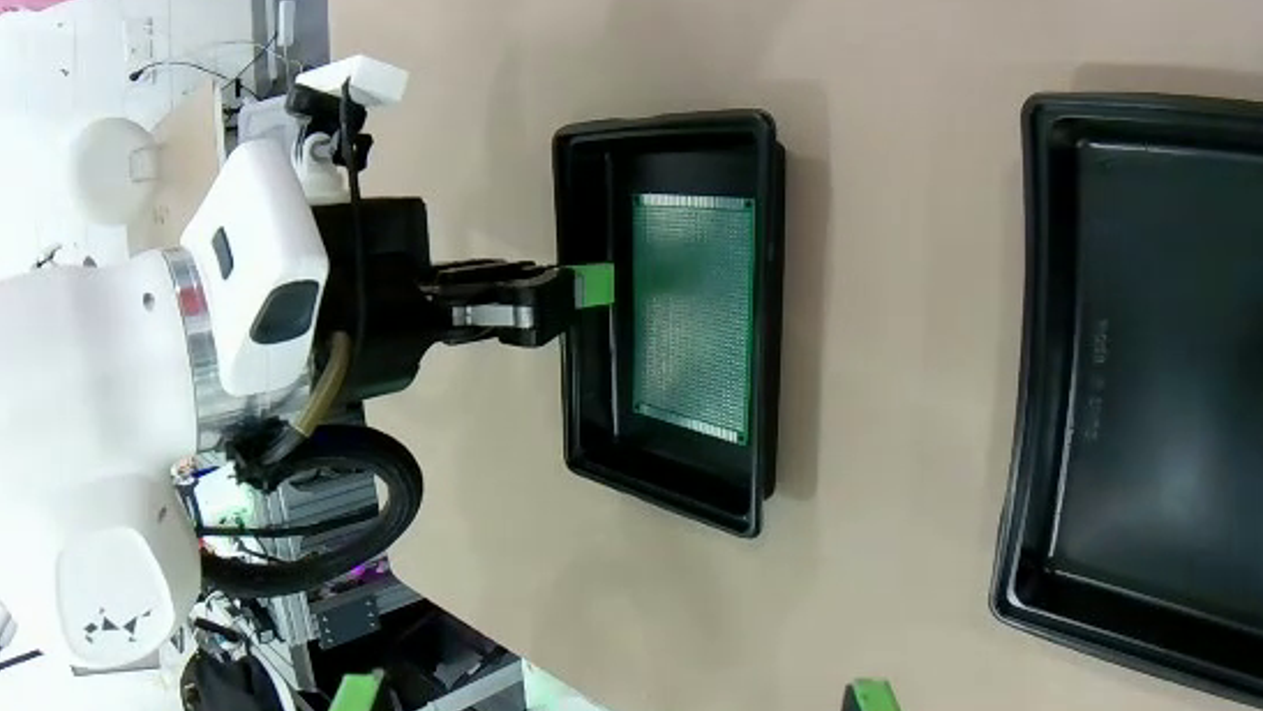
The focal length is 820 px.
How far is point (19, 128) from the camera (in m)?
2.246
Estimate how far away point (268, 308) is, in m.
0.257
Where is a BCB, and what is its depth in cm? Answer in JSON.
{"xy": [691, 315], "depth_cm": 40.9}
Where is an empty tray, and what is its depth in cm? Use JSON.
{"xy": [1181, 398], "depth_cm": 23.9}
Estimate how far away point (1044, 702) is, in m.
0.307
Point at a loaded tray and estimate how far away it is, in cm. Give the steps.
Position in the image: (663, 483)
Endpoints: (668, 114), (668, 509)
Size in pixels = 509 - 114 = 395 px
Actual size ≈ 19.2 cm
Distance from the camera = focal length × actual size / size in pixels = 820 × 19.2 / 395 = 39.9 cm
